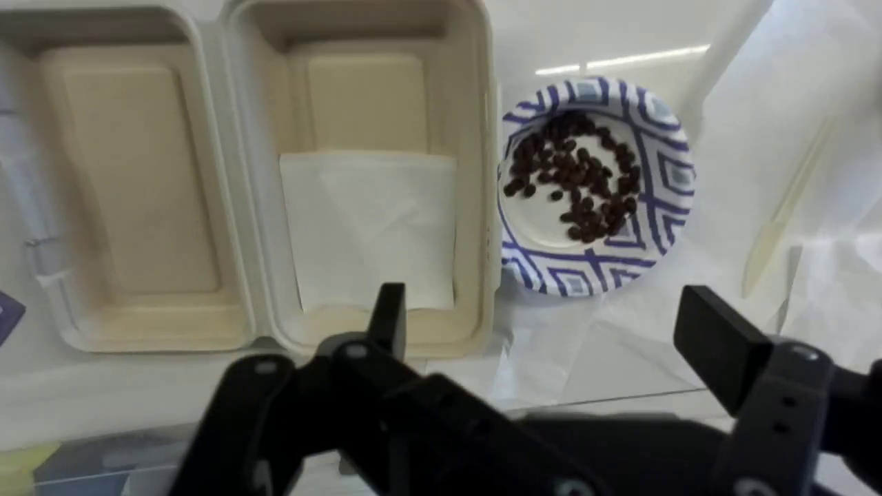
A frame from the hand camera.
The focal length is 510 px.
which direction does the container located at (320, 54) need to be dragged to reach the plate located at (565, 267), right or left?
right
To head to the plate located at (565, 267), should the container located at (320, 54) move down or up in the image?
down
